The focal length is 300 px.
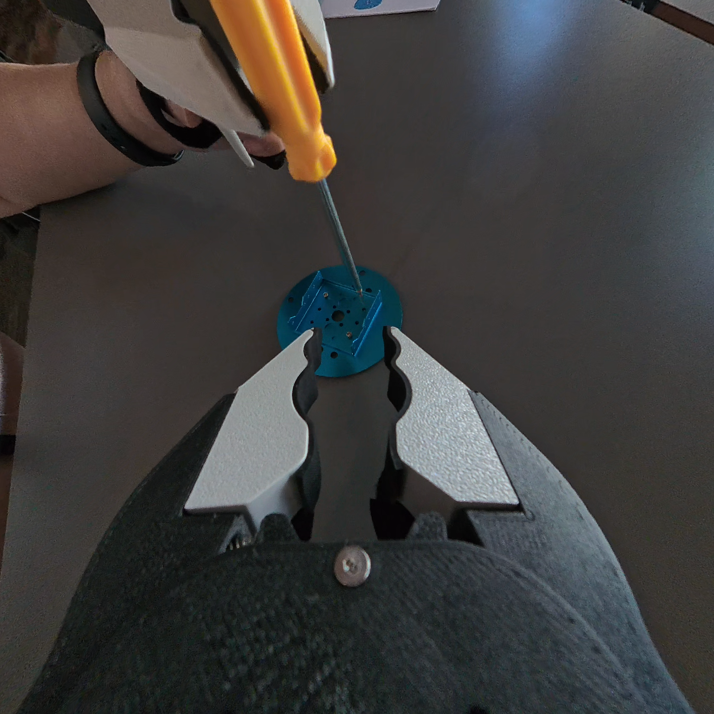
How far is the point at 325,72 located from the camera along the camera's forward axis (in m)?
0.082

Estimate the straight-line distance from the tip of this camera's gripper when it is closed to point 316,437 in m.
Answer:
0.062

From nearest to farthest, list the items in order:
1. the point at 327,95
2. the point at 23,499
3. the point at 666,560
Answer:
the point at 666,560
the point at 23,499
the point at 327,95

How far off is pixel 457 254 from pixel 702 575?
188 mm

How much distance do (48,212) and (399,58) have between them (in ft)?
1.222

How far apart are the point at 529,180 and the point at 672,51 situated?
0.183m

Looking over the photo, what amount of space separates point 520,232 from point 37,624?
1.130 ft

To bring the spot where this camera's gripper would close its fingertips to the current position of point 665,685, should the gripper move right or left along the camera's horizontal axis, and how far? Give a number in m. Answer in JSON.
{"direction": "right", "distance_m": 0.044}

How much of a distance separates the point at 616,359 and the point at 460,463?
14.3cm

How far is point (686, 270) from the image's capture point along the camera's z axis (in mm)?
171

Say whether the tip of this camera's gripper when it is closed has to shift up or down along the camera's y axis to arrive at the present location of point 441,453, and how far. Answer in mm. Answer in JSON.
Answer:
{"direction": "down", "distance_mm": 37}

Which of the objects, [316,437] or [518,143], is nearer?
[316,437]

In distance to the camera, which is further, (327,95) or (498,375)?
(327,95)

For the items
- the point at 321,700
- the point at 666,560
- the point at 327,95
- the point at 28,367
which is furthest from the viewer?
the point at 327,95

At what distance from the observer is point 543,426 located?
150mm

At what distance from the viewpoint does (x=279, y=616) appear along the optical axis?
1.76 inches

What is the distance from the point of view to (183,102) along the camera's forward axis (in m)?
0.094

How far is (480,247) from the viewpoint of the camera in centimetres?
19.8

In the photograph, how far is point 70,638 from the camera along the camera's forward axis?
46 mm

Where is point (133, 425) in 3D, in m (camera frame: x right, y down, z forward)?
(-0.137, 0.042, 0.184)

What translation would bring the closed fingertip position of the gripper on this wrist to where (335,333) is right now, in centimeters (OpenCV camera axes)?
(-1.2, -0.2, 3.1)

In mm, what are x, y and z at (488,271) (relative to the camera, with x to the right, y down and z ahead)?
(83, -54, 190)

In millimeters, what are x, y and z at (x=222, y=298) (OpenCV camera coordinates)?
(-95, -42, 213)

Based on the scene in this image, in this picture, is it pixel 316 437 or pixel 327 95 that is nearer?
pixel 316 437

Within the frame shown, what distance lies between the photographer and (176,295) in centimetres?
22.0

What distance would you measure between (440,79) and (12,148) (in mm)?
363

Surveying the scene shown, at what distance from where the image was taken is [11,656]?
14.4cm
